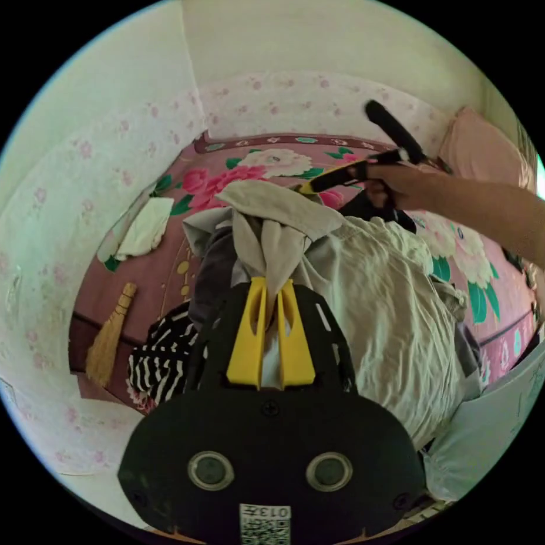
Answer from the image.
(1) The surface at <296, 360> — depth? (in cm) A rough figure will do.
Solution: It's roughly 7 cm from the lens.
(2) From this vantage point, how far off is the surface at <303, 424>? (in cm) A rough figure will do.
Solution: Somewhere near 4 cm.
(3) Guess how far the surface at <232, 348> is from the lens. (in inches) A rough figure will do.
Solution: About 3 in from the camera.
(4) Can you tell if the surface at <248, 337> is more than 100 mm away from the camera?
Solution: no
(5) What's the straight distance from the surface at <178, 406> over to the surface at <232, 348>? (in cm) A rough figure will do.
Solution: Roughly 4 cm in a straight line.
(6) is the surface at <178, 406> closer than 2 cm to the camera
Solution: no
